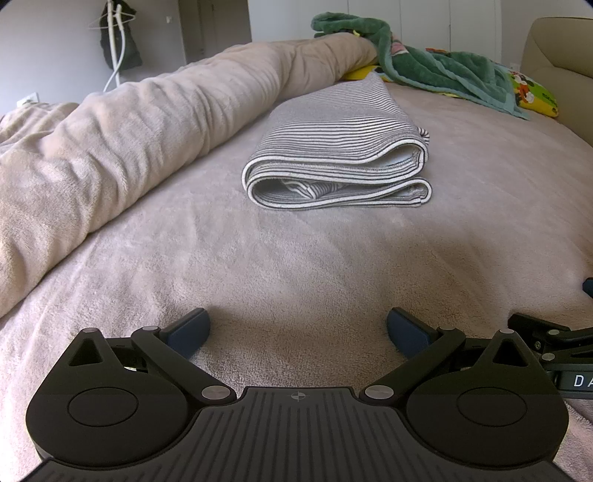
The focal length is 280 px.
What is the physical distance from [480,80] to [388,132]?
82.5 centimetres

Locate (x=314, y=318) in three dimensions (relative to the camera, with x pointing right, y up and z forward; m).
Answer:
(0.009, -0.037, 0.145)

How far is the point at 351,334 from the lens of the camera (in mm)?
136

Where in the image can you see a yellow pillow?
[534,96]

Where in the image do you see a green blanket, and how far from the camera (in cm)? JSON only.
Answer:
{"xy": [437, 71], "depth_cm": 71.2}

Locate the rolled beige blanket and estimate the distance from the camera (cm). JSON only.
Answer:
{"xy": [130, 122], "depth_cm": 23.0}

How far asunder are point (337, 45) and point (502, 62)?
179.6 cm

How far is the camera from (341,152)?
21.5 centimetres

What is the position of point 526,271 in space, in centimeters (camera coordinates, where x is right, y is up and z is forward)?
(17.2, -1.7, 15.8)

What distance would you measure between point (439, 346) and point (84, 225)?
0.873 ft

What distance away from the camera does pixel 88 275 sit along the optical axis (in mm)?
168

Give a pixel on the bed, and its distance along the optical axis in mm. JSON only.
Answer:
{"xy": [297, 267], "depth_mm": 175}

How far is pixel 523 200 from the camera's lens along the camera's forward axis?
0.752ft

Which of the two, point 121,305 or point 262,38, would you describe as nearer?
point 121,305

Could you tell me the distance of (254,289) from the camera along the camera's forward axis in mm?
161

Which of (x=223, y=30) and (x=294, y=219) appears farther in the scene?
(x=223, y=30)

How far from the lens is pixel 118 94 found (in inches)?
9.50

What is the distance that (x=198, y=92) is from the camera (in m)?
0.312

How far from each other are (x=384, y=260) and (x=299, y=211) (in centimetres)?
8.2

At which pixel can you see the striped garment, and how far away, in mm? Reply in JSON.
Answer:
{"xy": [335, 148], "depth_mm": 218}

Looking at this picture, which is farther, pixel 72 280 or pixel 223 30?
pixel 223 30

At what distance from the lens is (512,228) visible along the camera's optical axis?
197 millimetres
